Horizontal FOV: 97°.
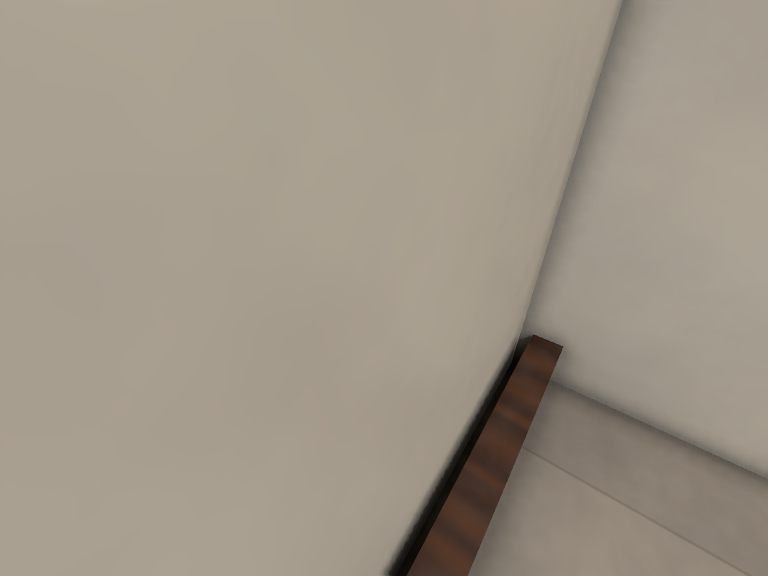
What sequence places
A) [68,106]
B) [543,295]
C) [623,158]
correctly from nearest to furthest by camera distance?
[68,106], [623,158], [543,295]

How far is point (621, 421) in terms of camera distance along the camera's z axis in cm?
55.8

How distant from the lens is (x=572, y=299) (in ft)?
1.689

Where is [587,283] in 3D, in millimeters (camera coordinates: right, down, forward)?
(290, -6, 488)

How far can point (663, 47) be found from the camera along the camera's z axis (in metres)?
0.323

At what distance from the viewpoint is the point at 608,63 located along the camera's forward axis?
1.154 feet

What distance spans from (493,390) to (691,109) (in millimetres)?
440

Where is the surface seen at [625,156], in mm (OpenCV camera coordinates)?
(271, -148, 384)

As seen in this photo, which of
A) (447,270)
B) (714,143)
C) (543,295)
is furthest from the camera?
(543,295)

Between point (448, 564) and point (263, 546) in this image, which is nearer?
point (263, 546)

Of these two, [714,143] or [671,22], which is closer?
[671,22]

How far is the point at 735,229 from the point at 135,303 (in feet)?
1.699

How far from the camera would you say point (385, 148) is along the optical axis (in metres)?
0.106

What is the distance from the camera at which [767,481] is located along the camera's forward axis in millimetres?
482

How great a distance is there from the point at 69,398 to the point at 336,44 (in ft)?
0.290

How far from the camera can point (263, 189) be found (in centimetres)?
7.6

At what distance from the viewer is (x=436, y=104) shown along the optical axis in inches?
4.77

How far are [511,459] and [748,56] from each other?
1.525 feet

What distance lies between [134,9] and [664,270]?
0.534m

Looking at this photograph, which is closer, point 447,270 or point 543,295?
point 447,270

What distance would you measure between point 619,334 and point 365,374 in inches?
19.58

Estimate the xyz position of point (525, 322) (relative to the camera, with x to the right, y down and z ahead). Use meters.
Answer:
(0.244, 0.059, 0.589)

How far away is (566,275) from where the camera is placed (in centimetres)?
50.0
